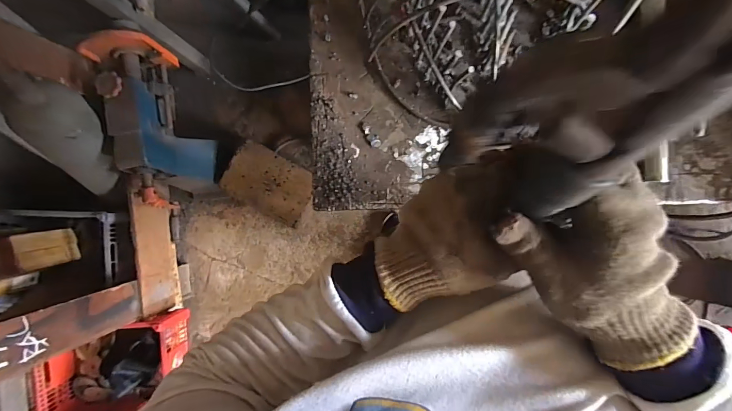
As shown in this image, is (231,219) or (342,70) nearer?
(342,70)

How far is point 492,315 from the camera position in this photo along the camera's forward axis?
0.28 meters

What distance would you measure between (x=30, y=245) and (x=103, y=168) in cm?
33.3

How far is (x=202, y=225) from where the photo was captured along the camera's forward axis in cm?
134.9

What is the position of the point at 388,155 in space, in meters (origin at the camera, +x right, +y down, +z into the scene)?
(0.025, -0.057, 0.406)

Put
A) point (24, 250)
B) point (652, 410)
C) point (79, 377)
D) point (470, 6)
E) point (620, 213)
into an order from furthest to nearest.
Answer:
point (79, 377) > point (24, 250) > point (470, 6) > point (652, 410) > point (620, 213)

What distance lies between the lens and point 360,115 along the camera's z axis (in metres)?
0.41

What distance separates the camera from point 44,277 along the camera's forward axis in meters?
1.17

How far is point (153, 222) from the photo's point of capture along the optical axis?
1.14 m

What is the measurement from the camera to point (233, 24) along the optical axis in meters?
1.29

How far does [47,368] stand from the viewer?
3.629 feet

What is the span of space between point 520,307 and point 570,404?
73 millimetres

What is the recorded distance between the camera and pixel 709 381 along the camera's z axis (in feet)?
0.72

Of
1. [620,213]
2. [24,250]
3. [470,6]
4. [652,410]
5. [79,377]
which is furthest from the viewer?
[79,377]

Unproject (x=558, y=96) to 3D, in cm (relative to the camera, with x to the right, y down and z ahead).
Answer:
(8.5, -4.8, 15.8)

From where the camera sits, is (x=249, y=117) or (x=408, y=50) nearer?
(x=408, y=50)

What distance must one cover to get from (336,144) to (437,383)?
266 millimetres

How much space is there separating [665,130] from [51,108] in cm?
105.4

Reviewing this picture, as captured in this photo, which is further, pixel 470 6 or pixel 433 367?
pixel 470 6

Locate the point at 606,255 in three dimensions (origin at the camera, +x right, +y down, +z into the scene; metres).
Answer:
(0.148, 0.030, 0.219)

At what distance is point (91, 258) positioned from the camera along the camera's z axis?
1.26m

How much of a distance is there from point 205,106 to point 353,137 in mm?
1082

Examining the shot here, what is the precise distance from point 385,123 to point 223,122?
1095 millimetres
